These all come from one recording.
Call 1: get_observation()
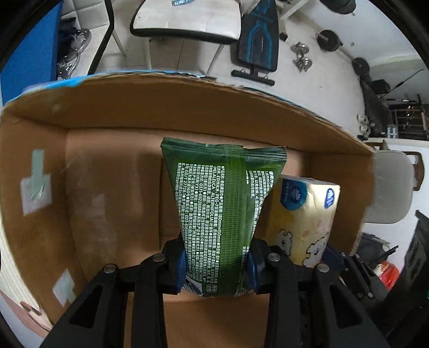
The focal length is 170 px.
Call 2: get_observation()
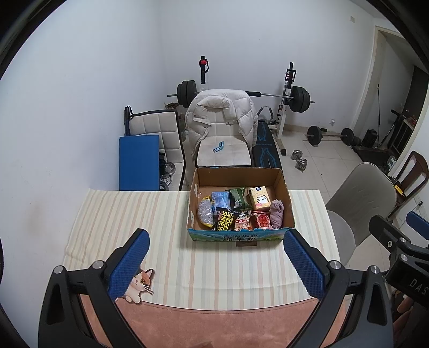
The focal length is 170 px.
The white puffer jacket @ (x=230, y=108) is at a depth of 125.0 cm.
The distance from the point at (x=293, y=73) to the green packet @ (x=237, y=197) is 162.5 cm.
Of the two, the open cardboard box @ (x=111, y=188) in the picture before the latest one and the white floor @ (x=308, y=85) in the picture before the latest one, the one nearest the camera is the open cardboard box.
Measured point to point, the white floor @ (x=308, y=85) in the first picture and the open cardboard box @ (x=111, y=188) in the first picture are 148.6 cm apart.
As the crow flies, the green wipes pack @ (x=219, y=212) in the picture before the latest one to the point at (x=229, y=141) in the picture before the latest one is 12.0 cm.
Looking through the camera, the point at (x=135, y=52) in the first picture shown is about 67.6 cm away.
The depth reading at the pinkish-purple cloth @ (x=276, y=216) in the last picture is 53.7 cm.
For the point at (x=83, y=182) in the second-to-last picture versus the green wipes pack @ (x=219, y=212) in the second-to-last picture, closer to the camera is the green wipes pack @ (x=219, y=212) in the second-to-last picture.
